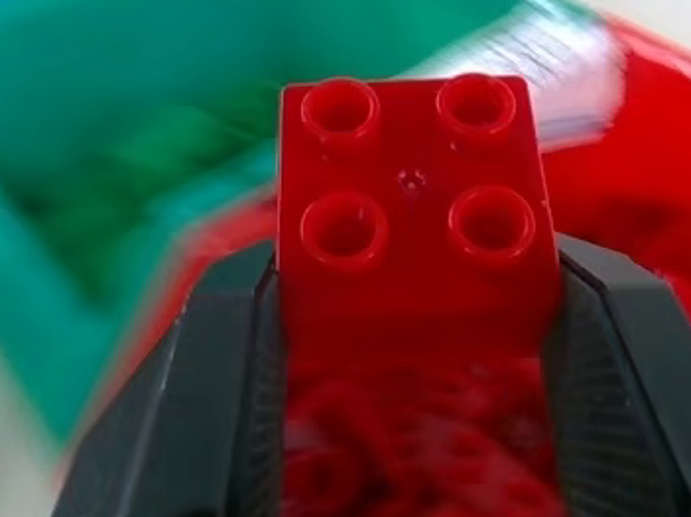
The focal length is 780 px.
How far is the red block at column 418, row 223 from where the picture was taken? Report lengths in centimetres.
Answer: Close to 8.8 cm.
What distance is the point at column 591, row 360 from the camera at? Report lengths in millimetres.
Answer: 73 mm.
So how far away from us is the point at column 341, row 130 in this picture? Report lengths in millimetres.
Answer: Looks like 95 mm.
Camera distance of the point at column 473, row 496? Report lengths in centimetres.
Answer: It's about 17.8 cm away.
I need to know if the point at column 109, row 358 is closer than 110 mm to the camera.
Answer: no
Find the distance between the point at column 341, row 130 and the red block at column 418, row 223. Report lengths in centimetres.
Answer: That's roughly 1.6 cm.
